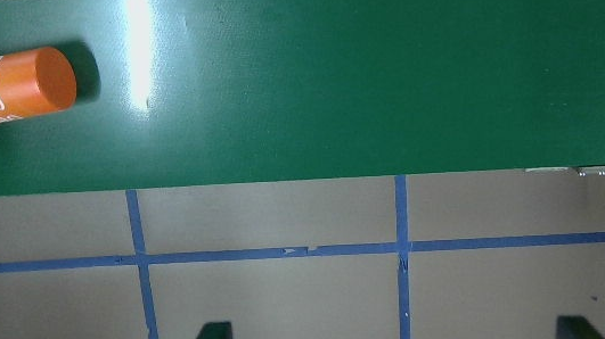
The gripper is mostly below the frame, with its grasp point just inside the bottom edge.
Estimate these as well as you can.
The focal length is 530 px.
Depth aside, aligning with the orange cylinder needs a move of 0.235m to the left and 0.078m up.
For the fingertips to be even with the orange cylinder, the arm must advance 0.211m.
